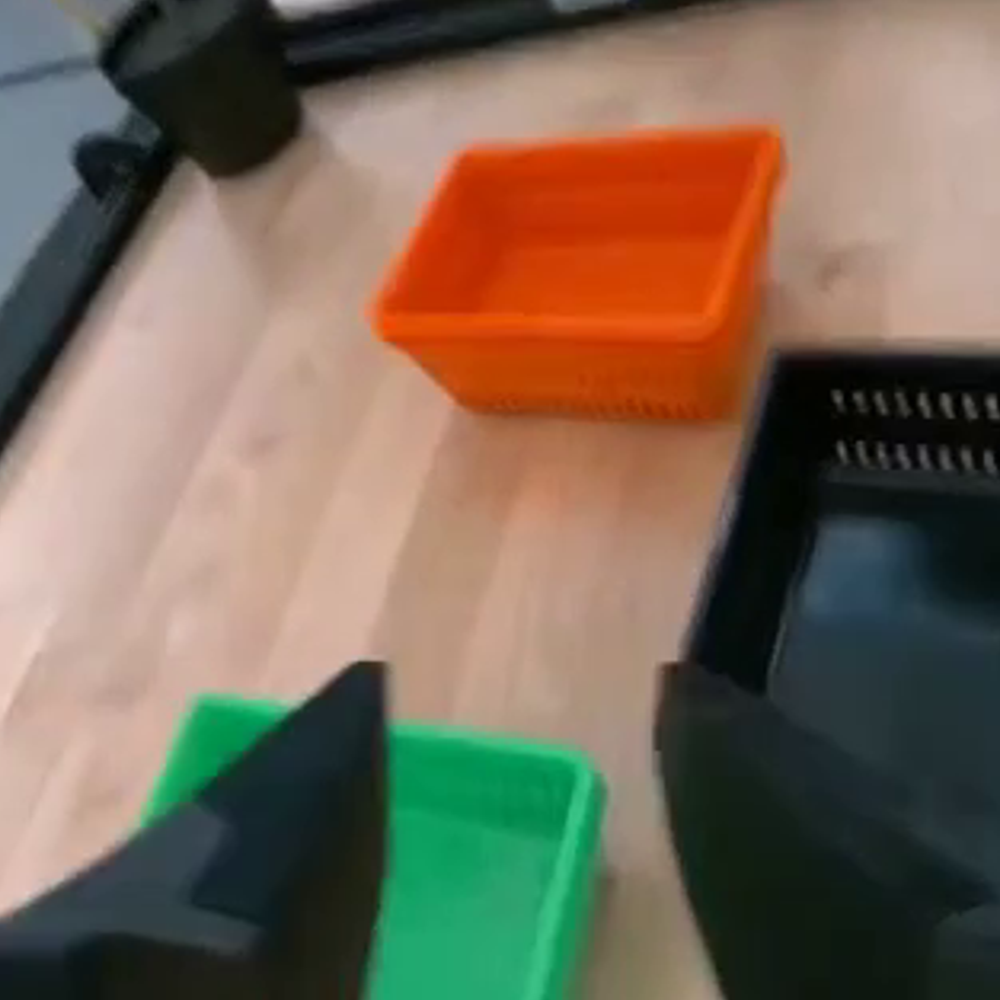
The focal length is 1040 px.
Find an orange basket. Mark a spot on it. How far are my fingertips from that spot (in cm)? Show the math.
Where the fingertips would meet: pixel (526, 723), depth ≈ 11.0 cm
Orange basket: pixel (573, 282), depth ≈ 50.2 cm
Ahead = object depth - fingertip depth = 50.2 - 11.0 = 39.2 cm
Right of the fingertips ≈ 5.9 cm
Down from the fingertips ≈ -14.5 cm
Distance = √(ahead² + right² + down²) = √(39.2² + 5.9² + (-14.5)²) = 42.2 cm
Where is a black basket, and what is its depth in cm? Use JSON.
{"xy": [921, 576], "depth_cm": 36.0}
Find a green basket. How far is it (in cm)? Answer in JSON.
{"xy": [496, 793], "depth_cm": 34.0}
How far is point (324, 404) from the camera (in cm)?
54.0
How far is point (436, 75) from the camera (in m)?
0.68
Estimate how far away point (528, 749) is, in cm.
31.0
